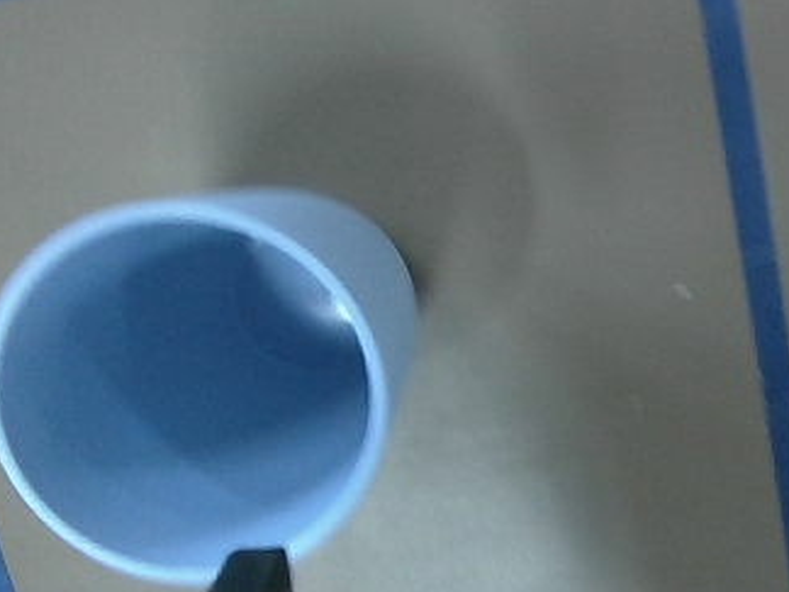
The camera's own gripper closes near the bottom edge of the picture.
the pale blue-white cup @ (193, 361) less than 300 millimeters from the end effector fingertips
[A] Yes
[B] No
A
